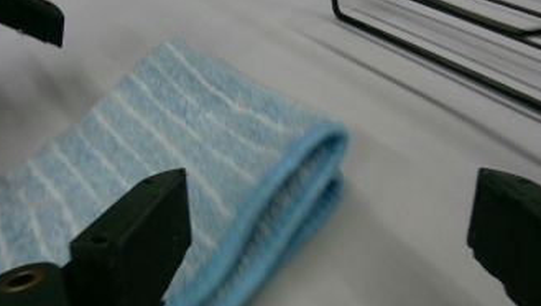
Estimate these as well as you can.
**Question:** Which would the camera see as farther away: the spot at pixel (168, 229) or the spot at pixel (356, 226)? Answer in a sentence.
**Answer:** Between the spot at pixel (168, 229) and the spot at pixel (356, 226), the object deeper in the scene is the spot at pixel (356, 226).

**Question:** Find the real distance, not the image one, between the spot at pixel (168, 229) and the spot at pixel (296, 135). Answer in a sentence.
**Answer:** A straight line from the spot at pixel (168, 229) to the spot at pixel (296, 135) would be 7.8 cm long.

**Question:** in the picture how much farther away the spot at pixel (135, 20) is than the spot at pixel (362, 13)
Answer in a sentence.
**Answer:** Behind the spot at pixel (362, 13), at a greater camera distance, sits the spot at pixel (135, 20), by 6.2 cm.

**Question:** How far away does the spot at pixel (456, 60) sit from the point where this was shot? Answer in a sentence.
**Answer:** The range from the camera to the spot at pixel (456, 60) is 19.2 cm.

